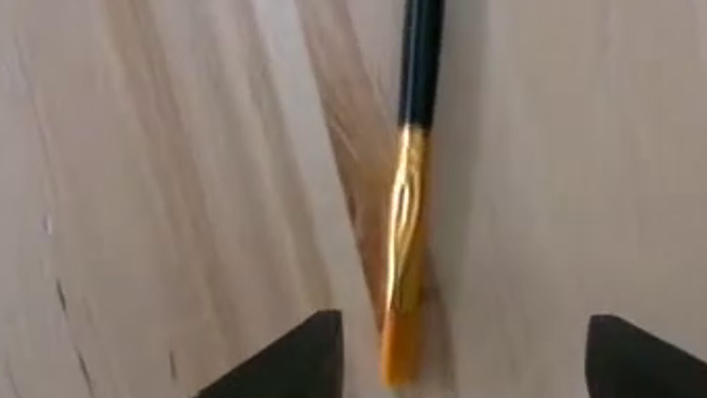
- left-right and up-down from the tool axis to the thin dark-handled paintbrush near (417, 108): left: 0.01 meters, then up: 0.03 meters
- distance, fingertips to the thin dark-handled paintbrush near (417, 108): 0.06 meters
